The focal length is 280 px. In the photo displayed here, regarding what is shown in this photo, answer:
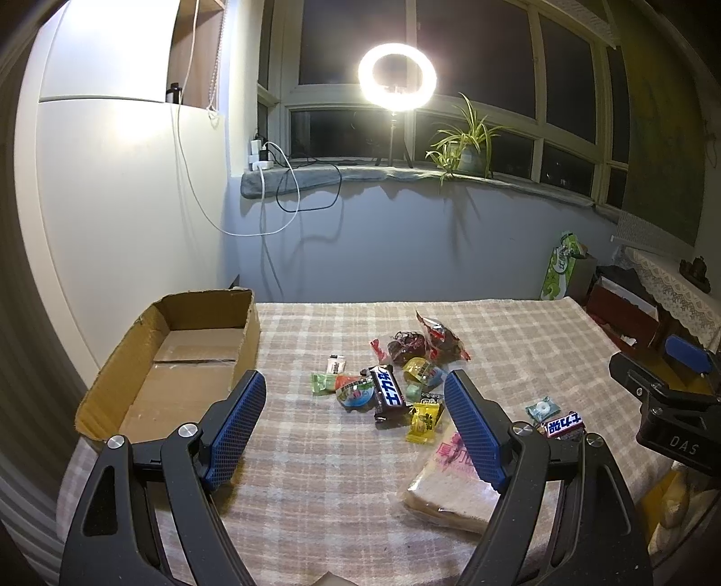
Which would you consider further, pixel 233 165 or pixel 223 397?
pixel 233 165

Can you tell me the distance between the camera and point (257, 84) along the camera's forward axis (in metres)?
0.775

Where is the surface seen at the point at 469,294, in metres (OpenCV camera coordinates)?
(0.406, -0.016, 0.930)

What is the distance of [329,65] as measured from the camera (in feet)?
3.588

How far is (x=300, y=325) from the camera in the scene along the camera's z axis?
40.2 cm

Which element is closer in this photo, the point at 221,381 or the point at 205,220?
the point at 221,381

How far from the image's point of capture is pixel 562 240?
80.6cm

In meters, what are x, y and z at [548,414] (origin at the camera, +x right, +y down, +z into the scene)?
(0.220, 0.131, 0.240)

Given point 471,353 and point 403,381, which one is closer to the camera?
point 403,381

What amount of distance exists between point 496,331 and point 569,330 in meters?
0.161

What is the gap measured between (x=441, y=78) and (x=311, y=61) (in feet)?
2.395

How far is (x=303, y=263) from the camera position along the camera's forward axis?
0.858m

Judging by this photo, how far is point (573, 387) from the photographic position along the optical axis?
27.2cm

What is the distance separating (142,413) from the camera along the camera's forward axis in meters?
0.230

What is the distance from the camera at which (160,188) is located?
0.395 meters

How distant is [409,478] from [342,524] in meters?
0.072

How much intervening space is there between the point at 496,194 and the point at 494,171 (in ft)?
2.977

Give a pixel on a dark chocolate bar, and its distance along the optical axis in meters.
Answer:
[388,391], 0.274 meters

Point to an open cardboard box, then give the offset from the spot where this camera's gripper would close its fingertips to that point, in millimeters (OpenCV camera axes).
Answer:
(180, 355), offset (-240, 43, 189)
